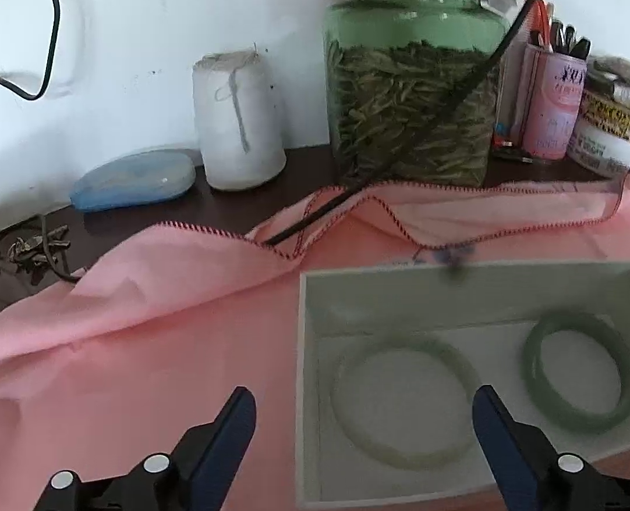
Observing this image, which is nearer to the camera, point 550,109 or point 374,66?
point 374,66

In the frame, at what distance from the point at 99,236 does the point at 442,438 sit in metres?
0.324

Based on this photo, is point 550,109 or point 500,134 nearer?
point 550,109

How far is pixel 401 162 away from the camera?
0.723 ft

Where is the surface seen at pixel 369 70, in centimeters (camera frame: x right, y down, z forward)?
(2.8, -11.0, 18.9)

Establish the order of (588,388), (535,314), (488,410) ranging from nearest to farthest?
(488,410) → (588,388) → (535,314)

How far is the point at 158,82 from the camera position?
29.4 centimetres

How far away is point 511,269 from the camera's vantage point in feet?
0.484

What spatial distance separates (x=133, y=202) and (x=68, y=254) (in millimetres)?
82

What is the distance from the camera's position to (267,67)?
0.975 ft

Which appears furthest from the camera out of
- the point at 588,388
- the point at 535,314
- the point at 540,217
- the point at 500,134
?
the point at 500,134

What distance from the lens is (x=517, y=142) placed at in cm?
32.2

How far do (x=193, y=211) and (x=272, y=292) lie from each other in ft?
0.439

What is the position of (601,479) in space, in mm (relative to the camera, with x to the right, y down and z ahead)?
(61, 48, 47)

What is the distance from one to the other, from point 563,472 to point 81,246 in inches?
14.62

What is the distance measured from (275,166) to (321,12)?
14.8 centimetres

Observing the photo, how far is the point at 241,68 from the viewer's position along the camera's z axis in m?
0.243

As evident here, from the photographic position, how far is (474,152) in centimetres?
21.8

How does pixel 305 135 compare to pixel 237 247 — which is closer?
pixel 237 247

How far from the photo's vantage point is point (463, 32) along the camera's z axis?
0.168m

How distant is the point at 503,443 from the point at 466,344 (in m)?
0.093

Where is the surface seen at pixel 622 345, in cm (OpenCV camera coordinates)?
(16.9, 4.5, 13.9)

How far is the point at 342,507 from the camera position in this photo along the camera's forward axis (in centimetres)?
8.8
